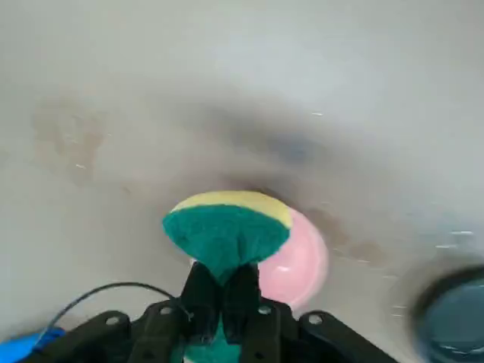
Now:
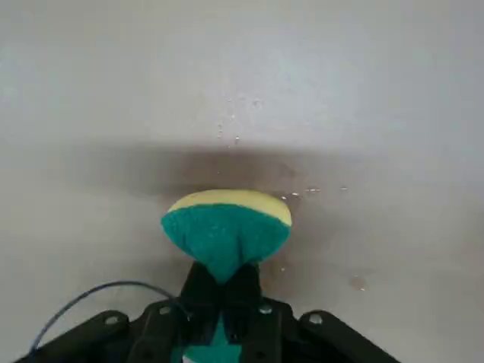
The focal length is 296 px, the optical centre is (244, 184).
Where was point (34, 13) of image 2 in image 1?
out of view
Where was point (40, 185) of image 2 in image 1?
out of view
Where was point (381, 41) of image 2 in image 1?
[150, 69]
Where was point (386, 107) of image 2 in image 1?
[148, 104]
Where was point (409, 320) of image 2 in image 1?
[150, 218]
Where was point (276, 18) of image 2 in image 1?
[100, 42]
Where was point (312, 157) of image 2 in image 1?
[110, 119]
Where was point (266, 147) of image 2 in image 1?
[88, 107]
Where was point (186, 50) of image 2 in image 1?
[53, 45]
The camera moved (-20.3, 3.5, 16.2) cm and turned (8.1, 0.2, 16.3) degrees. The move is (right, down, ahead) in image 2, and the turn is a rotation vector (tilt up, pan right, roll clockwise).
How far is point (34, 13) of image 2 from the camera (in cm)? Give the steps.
Match in image 1: out of view, so can't triangulate
Estimated depth ≈ 16.7 cm
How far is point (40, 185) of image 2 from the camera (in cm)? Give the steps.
Match in image 1: out of view, so can't triangulate
Estimated depth ≈ 18.5 cm
